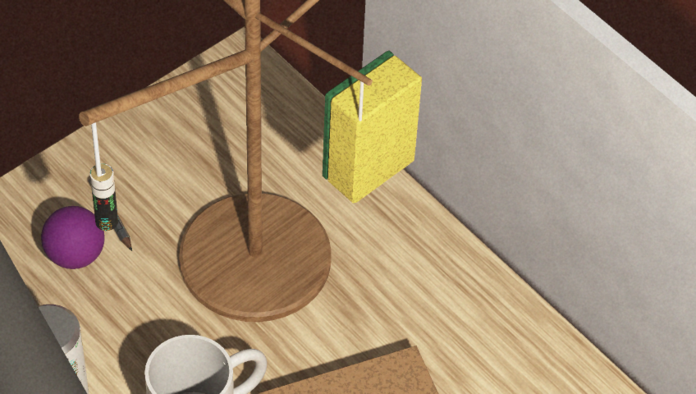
(1) If I'm looking through this camera, how far away is the mug seen at (199, 368)? Roughly is fine. Write numbers in words.
Solution: One hundred eighty-two centimetres.
(2) From this vantage point, how far off is the sponge seen at (378, 130)? Roughly is fine. Write numbers in words.
Solution: One hundred sixty-seven centimetres.
(3) Any idea how far the mug seen at (199, 368) is from the sponge seen at (378, 130)? Roughly is fine. Write numbers in words.
Solution: Twenty-nine centimetres.
